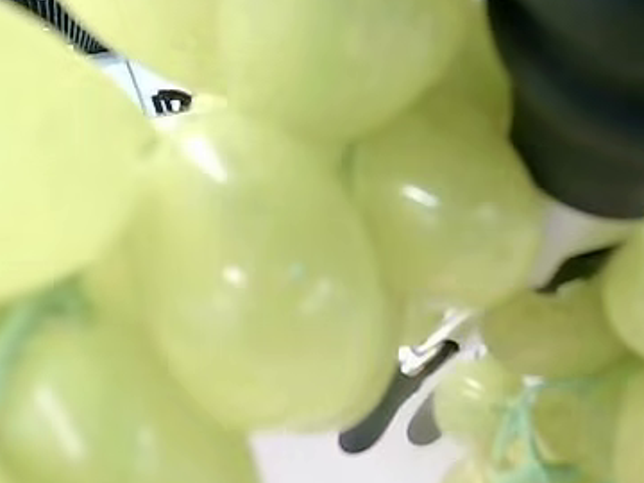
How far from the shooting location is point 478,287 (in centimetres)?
6.5

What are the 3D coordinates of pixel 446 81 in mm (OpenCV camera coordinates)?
(15, -20, 68)

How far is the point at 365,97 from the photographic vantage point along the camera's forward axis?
0.202 feet

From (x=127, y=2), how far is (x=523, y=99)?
0.052 meters

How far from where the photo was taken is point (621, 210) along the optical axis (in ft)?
0.211

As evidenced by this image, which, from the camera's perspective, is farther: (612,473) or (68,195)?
(612,473)

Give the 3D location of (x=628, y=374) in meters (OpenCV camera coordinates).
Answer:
(0.046, 0.020, 0.078)

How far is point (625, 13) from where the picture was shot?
0.158ft

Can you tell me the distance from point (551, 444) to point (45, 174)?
0.084m

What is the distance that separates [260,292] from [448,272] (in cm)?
2.2

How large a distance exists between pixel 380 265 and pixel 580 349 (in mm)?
38

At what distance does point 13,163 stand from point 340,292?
0.106 feet

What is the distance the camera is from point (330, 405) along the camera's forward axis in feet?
0.204

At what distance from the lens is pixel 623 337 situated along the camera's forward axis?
0.072 metres

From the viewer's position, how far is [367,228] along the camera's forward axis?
6.6cm

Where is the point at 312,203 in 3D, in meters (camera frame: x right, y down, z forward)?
(-0.001, -0.004, 0.062)

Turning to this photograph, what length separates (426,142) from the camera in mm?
65

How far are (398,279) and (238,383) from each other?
21 millimetres

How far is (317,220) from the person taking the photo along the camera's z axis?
62mm
